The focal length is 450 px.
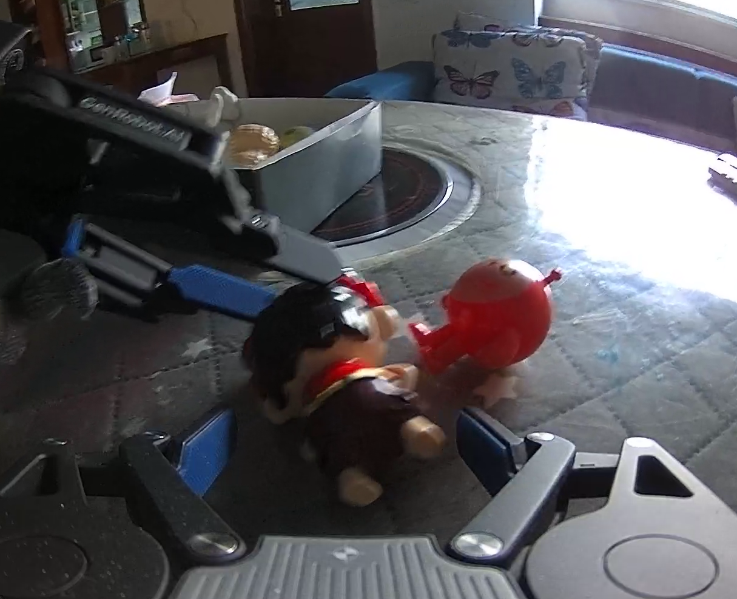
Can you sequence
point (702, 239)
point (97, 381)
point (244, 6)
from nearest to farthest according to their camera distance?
point (97, 381) < point (702, 239) < point (244, 6)

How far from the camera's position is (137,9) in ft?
8.296

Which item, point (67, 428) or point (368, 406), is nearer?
point (368, 406)

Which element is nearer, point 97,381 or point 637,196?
point 97,381

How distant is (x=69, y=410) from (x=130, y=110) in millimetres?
169

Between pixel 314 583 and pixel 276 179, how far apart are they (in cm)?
25.8

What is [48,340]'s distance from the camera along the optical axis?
24.5 cm

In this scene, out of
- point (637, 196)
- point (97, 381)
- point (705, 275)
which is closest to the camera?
point (97, 381)

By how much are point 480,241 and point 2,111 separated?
28.4 centimetres

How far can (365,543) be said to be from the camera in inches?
2.25

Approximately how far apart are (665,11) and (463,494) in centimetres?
268.6

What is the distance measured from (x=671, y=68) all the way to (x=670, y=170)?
58.38 inches

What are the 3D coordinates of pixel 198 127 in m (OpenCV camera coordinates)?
(-0.052, -0.053, 0.124)

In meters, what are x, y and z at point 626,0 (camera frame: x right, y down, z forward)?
(1.406, -1.588, 1.714)

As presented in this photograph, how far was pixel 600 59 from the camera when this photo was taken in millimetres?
1443

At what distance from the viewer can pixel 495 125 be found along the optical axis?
1.780ft

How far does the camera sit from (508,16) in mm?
1649

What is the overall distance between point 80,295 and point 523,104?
5.383 feet

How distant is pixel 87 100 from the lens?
105mm

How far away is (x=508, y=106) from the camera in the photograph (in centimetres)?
148.1

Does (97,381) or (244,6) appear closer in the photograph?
(97,381)

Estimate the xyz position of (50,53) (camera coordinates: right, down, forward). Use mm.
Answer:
(-3073, -2438, 3086)

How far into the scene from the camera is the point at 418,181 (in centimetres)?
40.3
